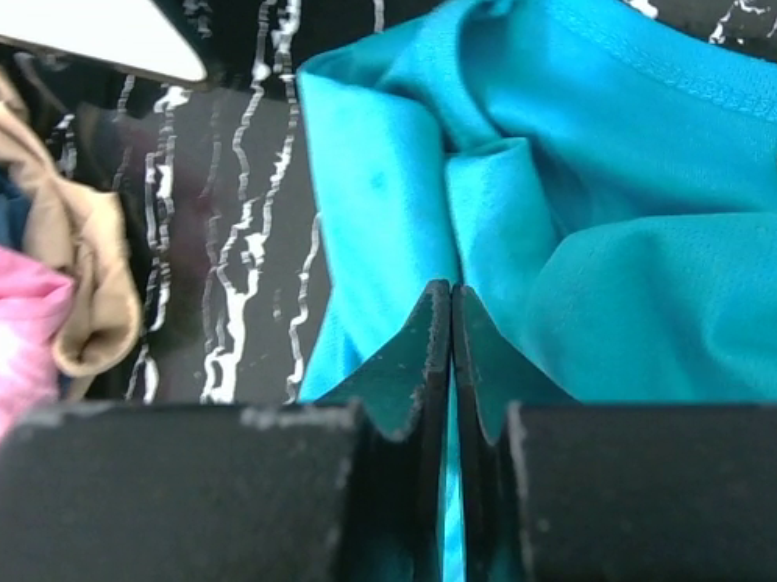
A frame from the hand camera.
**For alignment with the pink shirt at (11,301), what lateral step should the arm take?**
left by 7.4 inches

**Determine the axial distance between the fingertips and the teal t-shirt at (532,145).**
1.5 inches

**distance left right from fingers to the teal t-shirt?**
right by 0.9 inches

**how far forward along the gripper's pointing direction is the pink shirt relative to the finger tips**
2.3 inches

